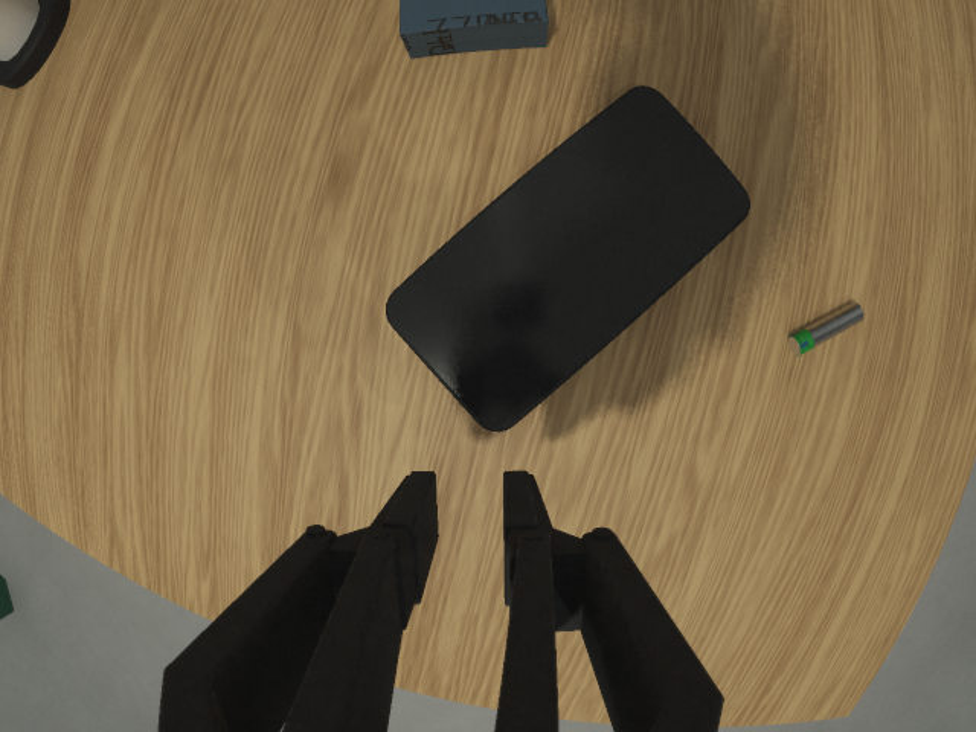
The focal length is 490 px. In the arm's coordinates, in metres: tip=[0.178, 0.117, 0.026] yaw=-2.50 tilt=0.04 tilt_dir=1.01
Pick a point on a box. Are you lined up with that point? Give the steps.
Box: pixel (471, 25)
Going straight down, the gripper lands at: (484, 447)
Error right in the picture ≈ 0.000 m
Error up in the picture ≈ 0.185 m
Picture right, in the arm's axes = (cos(yaw), sin(yaw)) = (cos(-2.50), sin(-2.50)) = (-0.801, -0.598)
Picture up, in the arm's axes = (-sin(yaw), cos(yaw)) = (0.598, -0.801)
Move = error right · picture right + error up · picture up = 0.000 · (-0.801, -0.598) + 0.185 · (0.598, -0.801) = (0.111, -0.148) m
New position = tip + move = (0.178, 0.117) + (0.111, -0.148) = (0.289, -0.031) m
Length of the move = √(0.111² + (-0.148)²) = 0.185 m
Lined up (within 0.02 m)? 0.185 ≥ 0.02, so no
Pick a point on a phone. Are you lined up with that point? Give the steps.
Phone: pixel (568, 258)
Going straight down, the gripper lands at: (484, 447)
Error right in the picture ≈ 0.037 m
Error up in the picture ≈ 0.083 m
Picture right, in the arm's axes = (cos(yaw), sin(yaw)) = (cos(-2.50), sin(-2.50)) = (-0.801, -0.598)
Picture up, in the arm's axes = (-sin(yaw), cos(yaw)) = (0.598, -0.801)
Move = error right · picture right + error up · picture up = 0.037 · (-0.801, -0.598) + 0.083 · (0.598, -0.801) = (0.020, -0.089) m
New position = tip + move = (0.178, 0.117) + (0.020, -0.089) = (0.198, 0.028) m
Length of the move = √(0.020² + (-0.089)²) = 0.091 m
Lined up (within 0.02 m)? 0.091 ≥ 0.02, so no
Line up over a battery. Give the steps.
Battery: pixel (825, 328)
Going straight down, the gripper lands at: (484, 447)
Error right in the picture ≈ 0.162 m
Error up in the picture ≈ 0.055 m
Picture right, in the arm's axes = (cos(yaw), sin(yaw)) = (cos(-2.50), sin(-2.50)) = (-0.801, -0.598)
Picture up, in the arm's axes = (-sin(yaw), cos(yaw)) = (0.598, -0.801)
Move = error right · picture right + error up · picture up = 0.162 · (-0.801, -0.598) + 0.055 · (0.598, -0.801) = (-0.097, -0.141) m
New position = tip + move = (0.178, 0.117) + (-0.097, -0.141) = (0.081, -0.024) m
Length of the move = √((-0.097)² + (-0.141)²) = 0.171 m
Lined up before the move (within 0.02 m)? 0.171 ≥ 0.02, so no
